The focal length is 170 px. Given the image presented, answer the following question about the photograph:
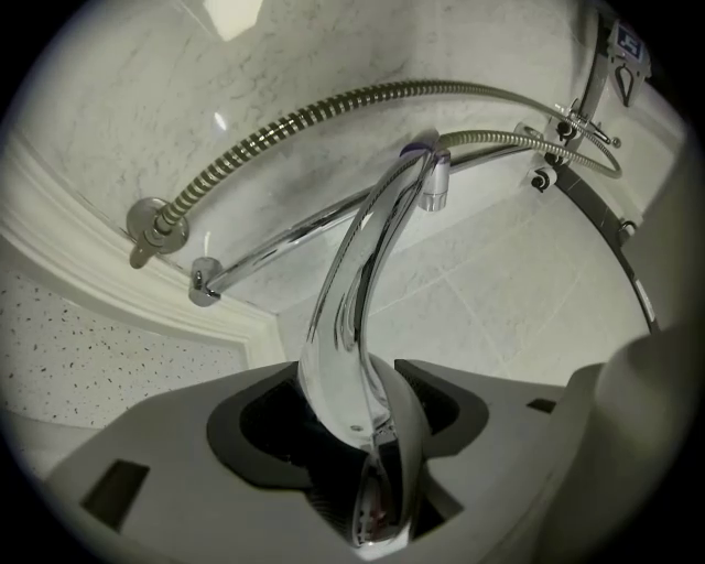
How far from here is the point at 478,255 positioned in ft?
1.12

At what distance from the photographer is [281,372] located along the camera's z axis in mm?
77

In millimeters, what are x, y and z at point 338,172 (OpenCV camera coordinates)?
(-12, -125, 176)

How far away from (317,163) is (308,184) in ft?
0.09

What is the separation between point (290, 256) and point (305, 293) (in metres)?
0.13

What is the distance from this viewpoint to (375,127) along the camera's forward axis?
0.14 meters

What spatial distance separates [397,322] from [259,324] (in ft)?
0.97

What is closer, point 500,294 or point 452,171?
point 452,171

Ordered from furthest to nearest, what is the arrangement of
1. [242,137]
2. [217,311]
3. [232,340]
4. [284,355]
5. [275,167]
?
[284,355] → [232,340] → [217,311] → [275,167] → [242,137]

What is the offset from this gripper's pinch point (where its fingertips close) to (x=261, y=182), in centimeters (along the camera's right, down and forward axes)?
(-9.9, -15.5, 3.9)

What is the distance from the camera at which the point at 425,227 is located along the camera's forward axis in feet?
1.14

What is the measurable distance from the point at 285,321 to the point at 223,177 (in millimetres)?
336

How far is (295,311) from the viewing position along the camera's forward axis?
38.0 centimetres

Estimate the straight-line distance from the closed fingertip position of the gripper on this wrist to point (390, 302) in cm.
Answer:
24.6

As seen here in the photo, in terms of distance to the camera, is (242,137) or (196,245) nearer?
(242,137)

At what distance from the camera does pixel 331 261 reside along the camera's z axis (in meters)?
0.31

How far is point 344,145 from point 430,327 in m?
0.33

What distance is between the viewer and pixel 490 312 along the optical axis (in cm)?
28.3

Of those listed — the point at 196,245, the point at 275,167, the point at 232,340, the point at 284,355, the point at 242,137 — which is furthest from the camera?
the point at 284,355

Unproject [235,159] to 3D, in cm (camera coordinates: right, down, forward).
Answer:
(-7.9, -8.4, 8.8)

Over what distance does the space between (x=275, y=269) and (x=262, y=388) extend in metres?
0.23

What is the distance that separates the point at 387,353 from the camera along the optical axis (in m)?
0.30

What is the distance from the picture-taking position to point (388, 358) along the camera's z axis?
296 millimetres

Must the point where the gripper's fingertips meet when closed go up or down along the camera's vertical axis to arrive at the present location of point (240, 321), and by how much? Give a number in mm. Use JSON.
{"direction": "down", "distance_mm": 30}

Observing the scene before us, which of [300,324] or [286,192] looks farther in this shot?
[300,324]

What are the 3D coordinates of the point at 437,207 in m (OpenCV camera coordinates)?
(0.113, -0.090, 0.188)

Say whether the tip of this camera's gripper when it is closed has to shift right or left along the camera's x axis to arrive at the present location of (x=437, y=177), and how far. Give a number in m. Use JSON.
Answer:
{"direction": "right", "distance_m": 0.091}
